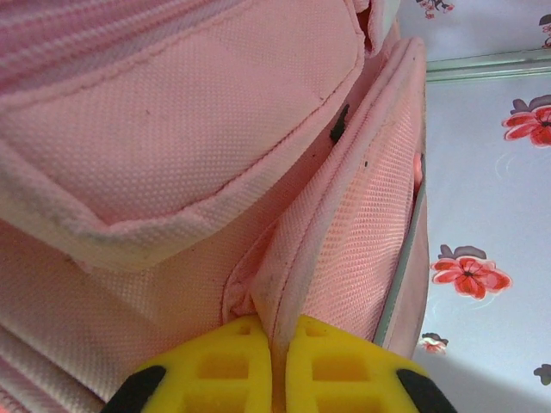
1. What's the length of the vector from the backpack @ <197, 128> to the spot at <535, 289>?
roughly 646 mm
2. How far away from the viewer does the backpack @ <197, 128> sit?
roughly 73 mm
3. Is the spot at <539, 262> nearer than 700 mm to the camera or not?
yes
